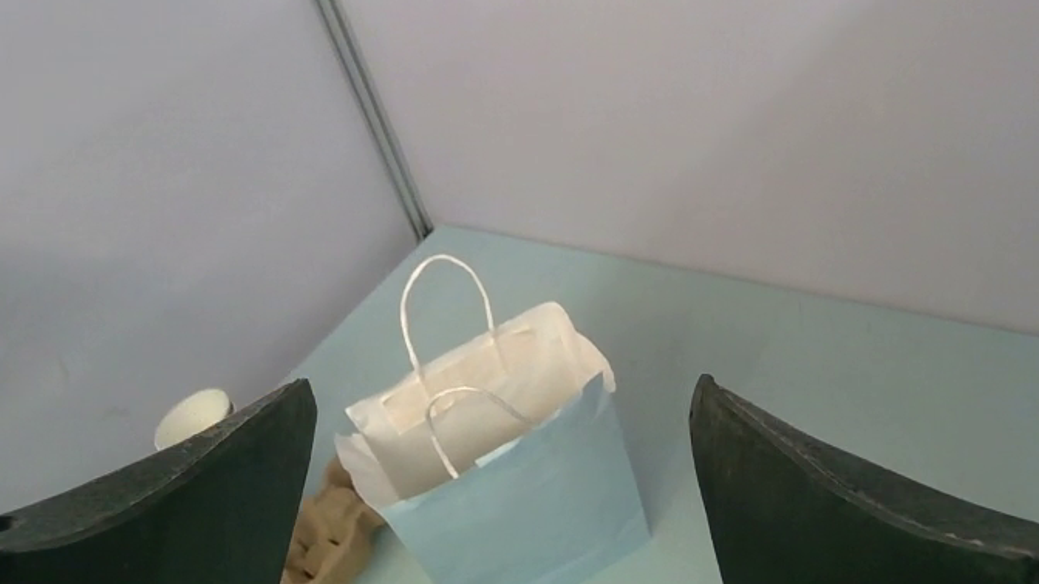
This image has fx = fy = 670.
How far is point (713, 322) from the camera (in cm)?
90.9
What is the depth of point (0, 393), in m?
0.807
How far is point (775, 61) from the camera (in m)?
0.717
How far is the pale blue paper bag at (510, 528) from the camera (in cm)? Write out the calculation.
Physical size ≈ 20.0 cm
Endpoints: (432, 577), (626, 456)
Apparent size = sqrt((626 - 432)^2 + (577 - 456)^2) = 229 px
Depth = focal length * physical size / apparent size = 670 * 20.0 / 229 = 58.5 cm
